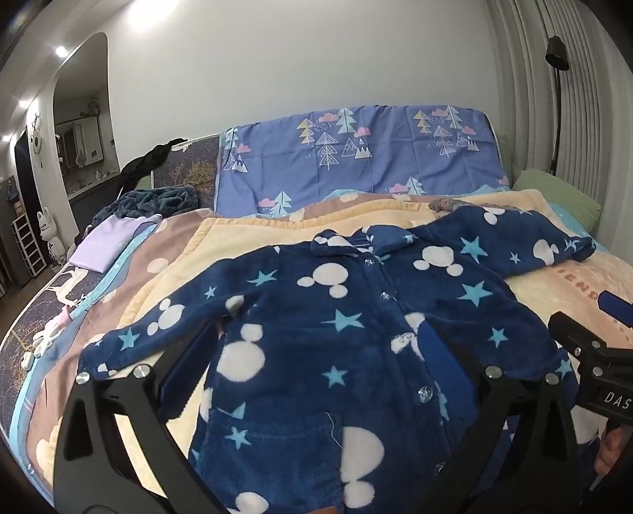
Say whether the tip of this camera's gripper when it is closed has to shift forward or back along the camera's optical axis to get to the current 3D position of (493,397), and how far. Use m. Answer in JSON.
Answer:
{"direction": "back", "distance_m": 0.081}

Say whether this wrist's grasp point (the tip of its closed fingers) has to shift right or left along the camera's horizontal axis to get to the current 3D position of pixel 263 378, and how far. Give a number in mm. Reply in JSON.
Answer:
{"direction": "left", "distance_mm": 58}

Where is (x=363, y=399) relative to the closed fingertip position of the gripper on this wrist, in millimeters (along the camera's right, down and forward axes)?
(47, 111, 74)

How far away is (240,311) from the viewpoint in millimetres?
326

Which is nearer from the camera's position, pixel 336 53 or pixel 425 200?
pixel 425 200

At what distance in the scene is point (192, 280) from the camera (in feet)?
1.35

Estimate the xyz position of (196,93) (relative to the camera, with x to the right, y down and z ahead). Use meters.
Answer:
(-0.727, -0.956, 1.109)

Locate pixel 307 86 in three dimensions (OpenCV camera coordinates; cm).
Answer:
(-4.6, -88.8, 109.4)

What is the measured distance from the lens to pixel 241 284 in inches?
15.40

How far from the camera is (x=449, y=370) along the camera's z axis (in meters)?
0.07

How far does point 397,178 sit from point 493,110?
3.168 feet

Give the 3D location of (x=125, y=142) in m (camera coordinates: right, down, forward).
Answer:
(-1.402, -0.800, 1.234)

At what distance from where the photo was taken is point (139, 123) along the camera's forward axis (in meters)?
1.18

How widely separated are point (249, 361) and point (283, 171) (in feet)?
3.22

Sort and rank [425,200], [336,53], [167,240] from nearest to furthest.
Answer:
[167,240], [425,200], [336,53]

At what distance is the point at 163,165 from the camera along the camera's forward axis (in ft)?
3.72

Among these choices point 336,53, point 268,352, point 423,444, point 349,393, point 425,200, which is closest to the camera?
point 423,444

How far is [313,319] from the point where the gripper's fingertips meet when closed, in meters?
0.20

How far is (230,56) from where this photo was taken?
1.01 metres

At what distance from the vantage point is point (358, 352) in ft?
0.85

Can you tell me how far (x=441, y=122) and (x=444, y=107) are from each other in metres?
0.11

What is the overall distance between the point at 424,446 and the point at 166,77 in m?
1.90

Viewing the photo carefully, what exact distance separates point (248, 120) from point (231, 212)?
0.58m

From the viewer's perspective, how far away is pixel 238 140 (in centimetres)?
111.2

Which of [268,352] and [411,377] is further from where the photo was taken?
[268,352]

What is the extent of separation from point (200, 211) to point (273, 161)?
0.45 meters

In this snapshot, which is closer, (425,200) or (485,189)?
(425,200)
